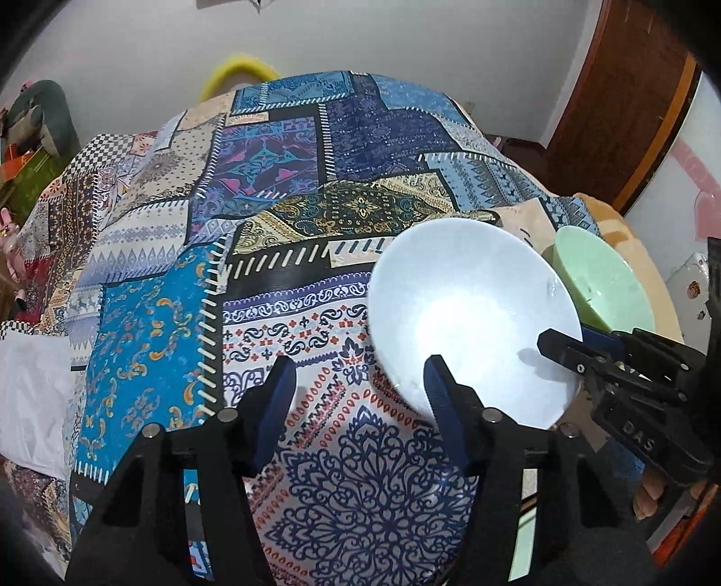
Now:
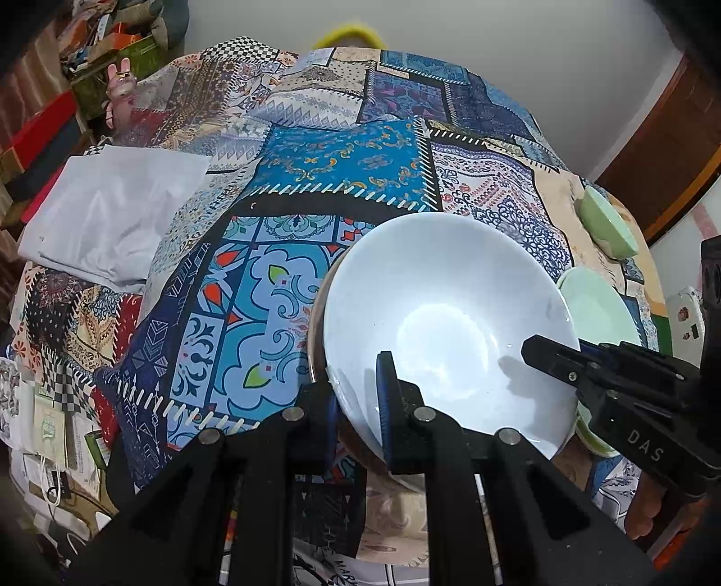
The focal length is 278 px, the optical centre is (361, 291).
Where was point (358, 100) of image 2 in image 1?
[183, 204]
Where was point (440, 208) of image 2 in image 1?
hidden
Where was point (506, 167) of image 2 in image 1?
hidden
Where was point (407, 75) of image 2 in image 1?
[265, 115]
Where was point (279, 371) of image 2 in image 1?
out of view
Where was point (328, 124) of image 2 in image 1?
[154, 261]
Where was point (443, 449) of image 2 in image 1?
on the gripper
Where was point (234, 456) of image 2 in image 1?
on the gripper
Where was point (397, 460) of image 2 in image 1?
on the gripper
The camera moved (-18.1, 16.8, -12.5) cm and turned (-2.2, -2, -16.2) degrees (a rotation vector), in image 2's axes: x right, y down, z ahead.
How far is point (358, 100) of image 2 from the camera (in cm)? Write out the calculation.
Same point in image 1: (183, 204)
Lens distortion: too large to triangulate
Depth by eye ≈ 43.4 cm
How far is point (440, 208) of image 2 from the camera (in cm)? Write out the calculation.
Same point in image 1: hidden, so can't triangulate
Depth by eye ≈ 25.4 cm
